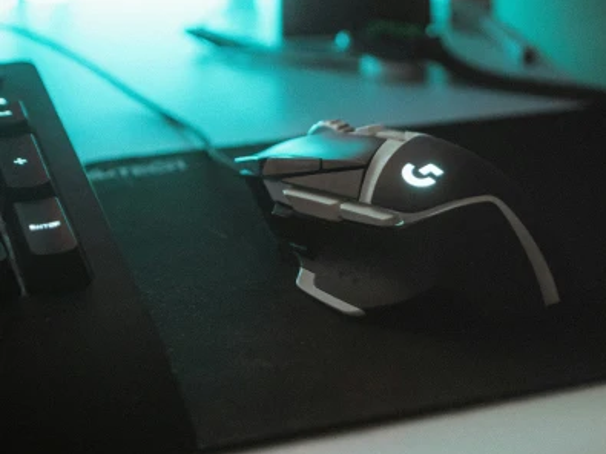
Input: is the key with white lettering located at (46, 247) over 1.1 cm wide
True or false?
Output: True.
Input: is the small object on desk located at (399, 221) over 14 cm wide
True or false?
Output: False.
Input: How far does the small object on desk located at (399, 221) lie from the point of view of this shot?
Output: 48.1 cm.
Input: The key with white lettering located at (46, 247) and the small object on desk located at (399, 221): distance?
Output: 11.9 cm.
